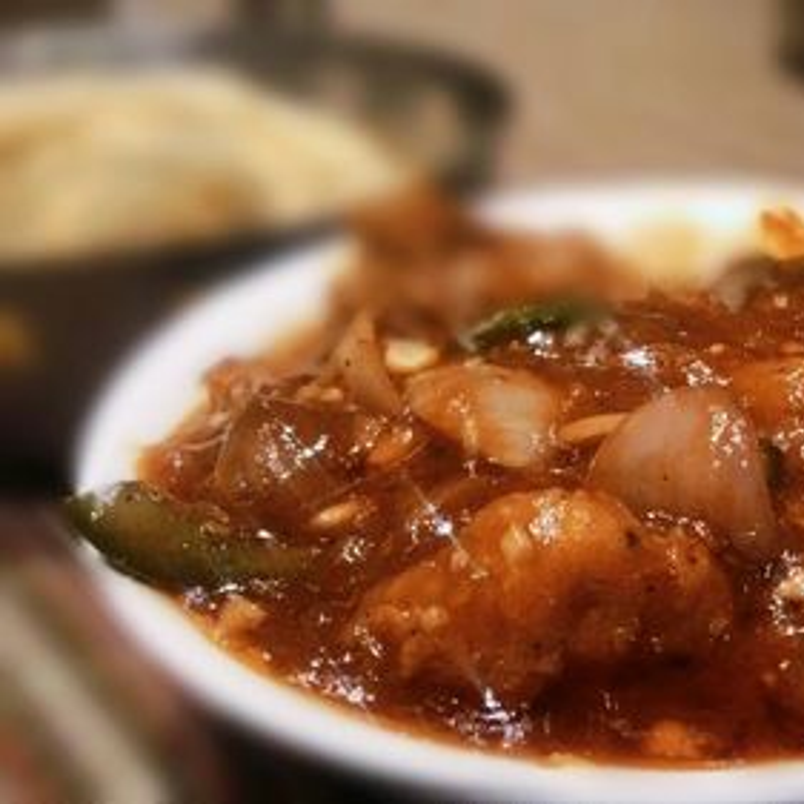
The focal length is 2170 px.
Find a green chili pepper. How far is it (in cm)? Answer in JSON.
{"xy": [175, 539], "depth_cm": 27.6}
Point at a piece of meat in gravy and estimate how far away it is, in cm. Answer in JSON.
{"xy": [547, 596], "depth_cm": 26.9}
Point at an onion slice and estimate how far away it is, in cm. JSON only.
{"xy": [693, 467], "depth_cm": 26.8}
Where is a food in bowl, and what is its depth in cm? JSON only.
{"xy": [670, 505], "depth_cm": 27.7}
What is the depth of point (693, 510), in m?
0.27
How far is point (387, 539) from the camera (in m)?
0.28
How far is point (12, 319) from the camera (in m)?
0.41
